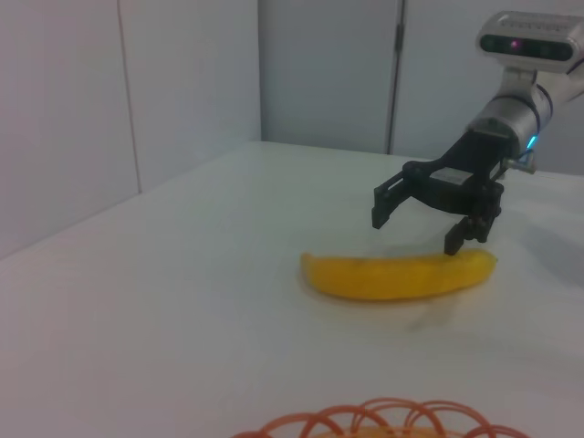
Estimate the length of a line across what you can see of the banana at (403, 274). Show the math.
Real size ≈ 17.1 cm
Edges: (306, 278), (491, 272)
Apparent size = √((491 − 306)² + (278 − 272)²) = 185 px
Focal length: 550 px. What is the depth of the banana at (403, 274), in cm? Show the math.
Depth = focal length × real size / apparent size = 550 × 17.1 / 185 = 50.8 cm
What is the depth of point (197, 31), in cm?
79.3
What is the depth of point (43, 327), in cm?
45.2
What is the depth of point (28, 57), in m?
0.544
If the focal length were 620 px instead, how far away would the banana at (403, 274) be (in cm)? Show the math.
Depth = focal length × real size / apparent size = 620 × 17.1 / 185 = 57.3 cm
